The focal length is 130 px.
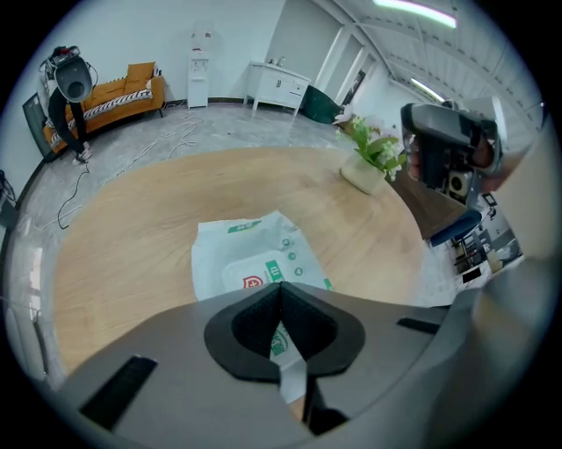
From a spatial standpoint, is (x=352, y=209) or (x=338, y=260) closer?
(x=338, y=260)

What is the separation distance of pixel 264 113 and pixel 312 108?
4.362 ft

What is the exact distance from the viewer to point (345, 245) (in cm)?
21.5

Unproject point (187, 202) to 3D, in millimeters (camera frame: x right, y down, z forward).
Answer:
(-139, -28, 175)

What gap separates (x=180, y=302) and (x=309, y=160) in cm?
40.0

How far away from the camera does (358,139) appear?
0.948ft

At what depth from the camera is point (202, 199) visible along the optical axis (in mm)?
185

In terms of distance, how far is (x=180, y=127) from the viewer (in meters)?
1.07

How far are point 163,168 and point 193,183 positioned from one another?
8.3cm

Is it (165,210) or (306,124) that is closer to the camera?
(165,210)

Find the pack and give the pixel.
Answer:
(251, 254)

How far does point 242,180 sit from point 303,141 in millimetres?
1764

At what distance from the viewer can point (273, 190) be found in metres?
0.24

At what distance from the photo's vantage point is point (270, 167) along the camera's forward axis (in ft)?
0.90

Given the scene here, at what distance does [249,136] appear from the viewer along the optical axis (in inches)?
50.45

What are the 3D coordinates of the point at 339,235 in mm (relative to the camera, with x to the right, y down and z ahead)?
(107, 27, 223)

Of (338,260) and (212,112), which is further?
(212,112)

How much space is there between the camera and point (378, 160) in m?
0.28
